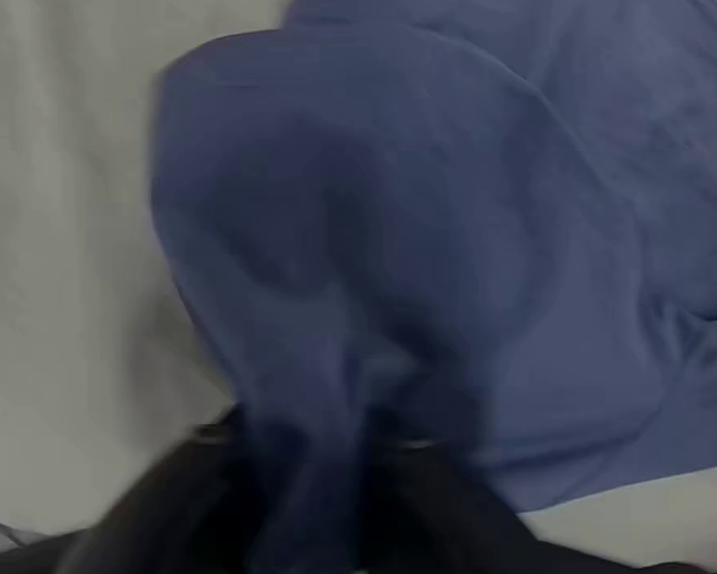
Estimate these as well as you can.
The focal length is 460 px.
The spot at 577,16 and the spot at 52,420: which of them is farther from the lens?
spot at 577,16
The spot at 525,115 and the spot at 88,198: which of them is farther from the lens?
spot at 525,115
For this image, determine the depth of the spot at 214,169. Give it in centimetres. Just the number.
13.0
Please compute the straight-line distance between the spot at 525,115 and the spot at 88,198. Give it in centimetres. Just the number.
15.8
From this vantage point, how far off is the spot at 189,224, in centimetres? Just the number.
12.5
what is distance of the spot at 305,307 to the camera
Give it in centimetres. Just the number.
12.8
